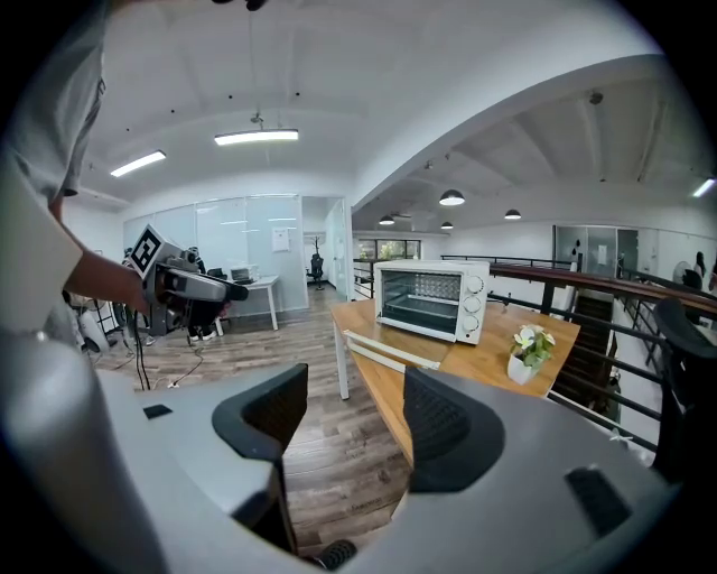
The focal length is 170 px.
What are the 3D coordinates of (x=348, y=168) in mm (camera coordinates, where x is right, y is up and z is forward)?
(-233, 2586, 3391)

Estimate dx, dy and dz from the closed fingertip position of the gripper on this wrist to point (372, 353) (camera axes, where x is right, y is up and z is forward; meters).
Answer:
(0.048, -0.168, 0.394)

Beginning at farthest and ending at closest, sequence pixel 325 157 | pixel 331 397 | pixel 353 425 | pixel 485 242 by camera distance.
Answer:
pixel 485 242, pixel 325 157, pixel 331 397, pixel 353 425

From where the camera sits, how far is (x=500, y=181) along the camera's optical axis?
3376 mm

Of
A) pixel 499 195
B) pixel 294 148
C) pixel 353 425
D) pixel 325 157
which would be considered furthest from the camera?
pixel 499 195

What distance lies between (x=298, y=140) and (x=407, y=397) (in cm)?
396.9

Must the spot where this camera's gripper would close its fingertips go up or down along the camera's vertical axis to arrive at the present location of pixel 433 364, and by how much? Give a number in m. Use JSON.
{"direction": "down", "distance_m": 0.151}

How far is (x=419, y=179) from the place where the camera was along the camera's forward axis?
13.342ft

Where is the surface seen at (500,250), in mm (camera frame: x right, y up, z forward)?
(4767, 1089, 4672)

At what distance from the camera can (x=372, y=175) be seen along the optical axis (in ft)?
8.53

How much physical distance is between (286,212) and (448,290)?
3.46 m

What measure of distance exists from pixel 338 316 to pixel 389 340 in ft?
1.14

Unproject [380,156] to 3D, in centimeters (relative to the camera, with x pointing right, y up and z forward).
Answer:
(33.1, 198.8, 227.7)

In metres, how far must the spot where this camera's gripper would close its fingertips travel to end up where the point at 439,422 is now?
0.07

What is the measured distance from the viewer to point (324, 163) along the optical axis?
3.18 m

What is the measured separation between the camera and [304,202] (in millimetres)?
3547

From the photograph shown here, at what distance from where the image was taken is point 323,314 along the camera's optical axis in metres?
3.12

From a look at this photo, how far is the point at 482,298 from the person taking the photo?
0.45 m

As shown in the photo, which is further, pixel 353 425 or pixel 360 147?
pixel 360 147

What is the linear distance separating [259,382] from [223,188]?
4.23 meters

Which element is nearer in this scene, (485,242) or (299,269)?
(299,269)

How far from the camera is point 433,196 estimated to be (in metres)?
4.92

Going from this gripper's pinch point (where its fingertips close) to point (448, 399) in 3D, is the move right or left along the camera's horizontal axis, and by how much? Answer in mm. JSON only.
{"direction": "right", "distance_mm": 43}

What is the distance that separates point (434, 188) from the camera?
4432 mm

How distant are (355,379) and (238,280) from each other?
224.9 centimetres

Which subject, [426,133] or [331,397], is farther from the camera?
[426,133]

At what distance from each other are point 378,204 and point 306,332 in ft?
15.63
